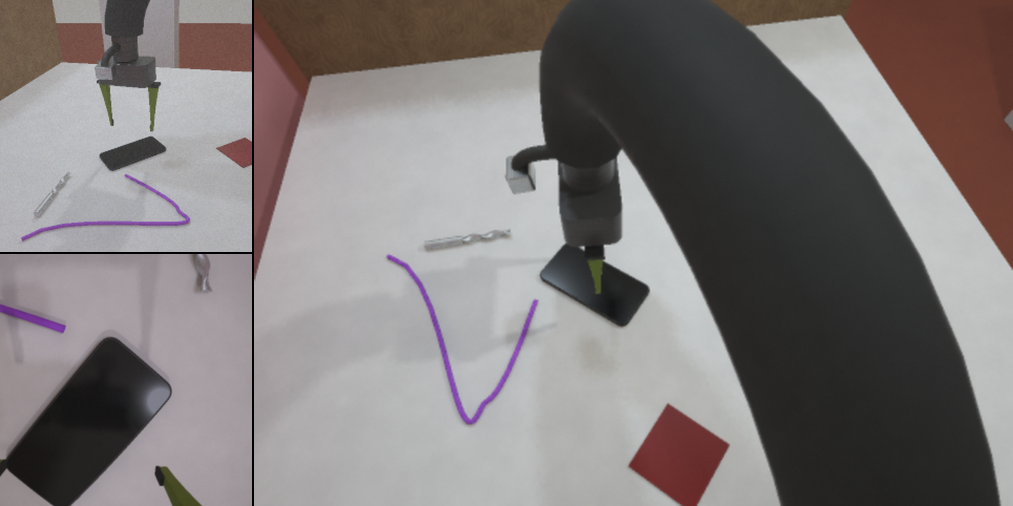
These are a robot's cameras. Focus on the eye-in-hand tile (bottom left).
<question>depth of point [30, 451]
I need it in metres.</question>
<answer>0.189 m, roughly.</answer>
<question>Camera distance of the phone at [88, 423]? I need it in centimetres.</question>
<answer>It's 19.2 cm away.</answer>
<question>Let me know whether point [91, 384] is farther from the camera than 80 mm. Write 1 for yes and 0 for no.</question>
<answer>1</answer>
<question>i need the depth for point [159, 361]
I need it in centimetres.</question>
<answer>Approximately 20.1 cm.</answer>
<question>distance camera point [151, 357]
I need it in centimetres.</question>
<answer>Roughly 20.0 cm.</answer>
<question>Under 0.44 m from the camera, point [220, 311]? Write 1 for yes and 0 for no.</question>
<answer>1</answer>
